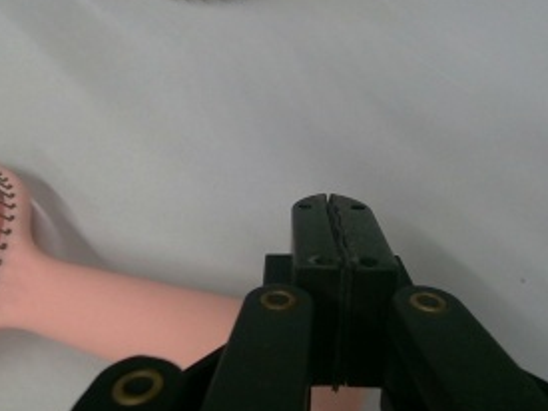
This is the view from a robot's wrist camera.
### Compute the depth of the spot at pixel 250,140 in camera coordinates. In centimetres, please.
15.4 cm

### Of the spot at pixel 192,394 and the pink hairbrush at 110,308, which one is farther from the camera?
the pink hairbrush at 110,308

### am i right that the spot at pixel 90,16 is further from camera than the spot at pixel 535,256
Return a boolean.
true

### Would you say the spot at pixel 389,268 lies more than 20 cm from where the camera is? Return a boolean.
false

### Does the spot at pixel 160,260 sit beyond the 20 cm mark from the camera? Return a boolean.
false

